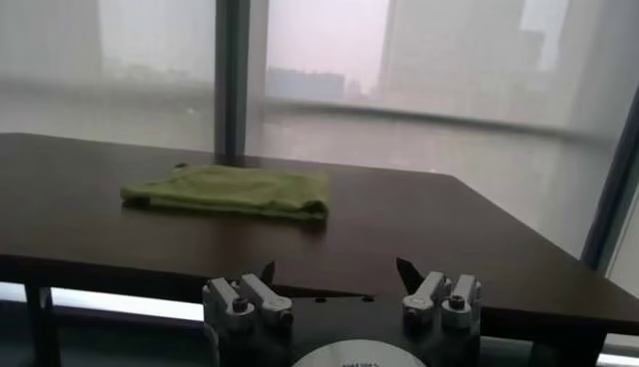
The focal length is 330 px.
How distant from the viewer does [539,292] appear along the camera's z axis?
33.6 cm

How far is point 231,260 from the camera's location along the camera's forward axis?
333 millimetres

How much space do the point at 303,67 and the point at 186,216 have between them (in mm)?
738

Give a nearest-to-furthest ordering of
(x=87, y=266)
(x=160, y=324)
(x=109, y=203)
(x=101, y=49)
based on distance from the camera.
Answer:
1. (x=87, y=266)
2. (x=109, y=203)
3. (x=101, y=49)
4. (x=160, y=324)

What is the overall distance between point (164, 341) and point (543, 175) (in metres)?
1.430

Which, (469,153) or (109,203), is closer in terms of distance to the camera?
(109,203)

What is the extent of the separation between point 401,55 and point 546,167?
24.13 inches

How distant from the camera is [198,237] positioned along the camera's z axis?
37.5 cm

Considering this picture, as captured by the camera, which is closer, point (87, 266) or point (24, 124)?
point (87, 266)

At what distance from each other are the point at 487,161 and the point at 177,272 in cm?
105.8

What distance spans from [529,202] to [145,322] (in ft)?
4.767

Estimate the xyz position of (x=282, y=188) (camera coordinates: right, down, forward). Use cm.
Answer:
(-6.6, -0.1, 54.4)

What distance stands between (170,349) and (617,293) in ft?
4.012

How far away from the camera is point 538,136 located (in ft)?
3.500

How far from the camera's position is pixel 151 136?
104.8cm

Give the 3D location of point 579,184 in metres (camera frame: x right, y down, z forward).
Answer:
(0.871, -0.015, 1.100)

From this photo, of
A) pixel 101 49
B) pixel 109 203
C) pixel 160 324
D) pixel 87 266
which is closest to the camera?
pixel 87 266

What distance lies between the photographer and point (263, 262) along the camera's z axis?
0.337 meters

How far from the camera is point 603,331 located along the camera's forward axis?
312 mm

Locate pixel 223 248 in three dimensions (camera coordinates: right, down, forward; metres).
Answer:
(-0.106, 0.064, 0.353)

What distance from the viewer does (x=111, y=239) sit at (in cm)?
34.9

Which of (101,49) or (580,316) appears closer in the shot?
(580,316)

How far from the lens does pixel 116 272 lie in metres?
0.301
